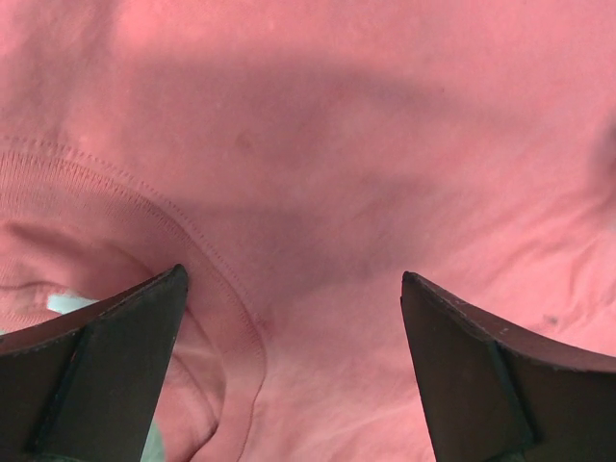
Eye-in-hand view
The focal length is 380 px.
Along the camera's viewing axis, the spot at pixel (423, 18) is fifteen centimetres out.
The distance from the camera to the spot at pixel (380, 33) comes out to fourteen centimetres.
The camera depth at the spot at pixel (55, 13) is eleven centimetres.
